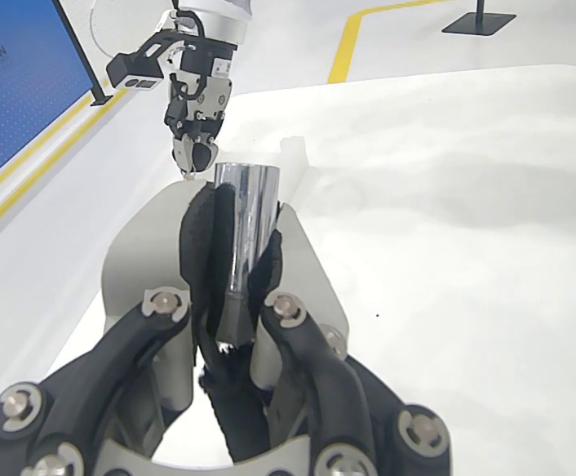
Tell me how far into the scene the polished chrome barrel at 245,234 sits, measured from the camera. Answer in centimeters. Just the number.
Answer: 11
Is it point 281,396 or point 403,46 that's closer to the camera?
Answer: point 281,396
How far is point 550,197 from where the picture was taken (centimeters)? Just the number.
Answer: 47
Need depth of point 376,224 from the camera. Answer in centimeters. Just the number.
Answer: 48
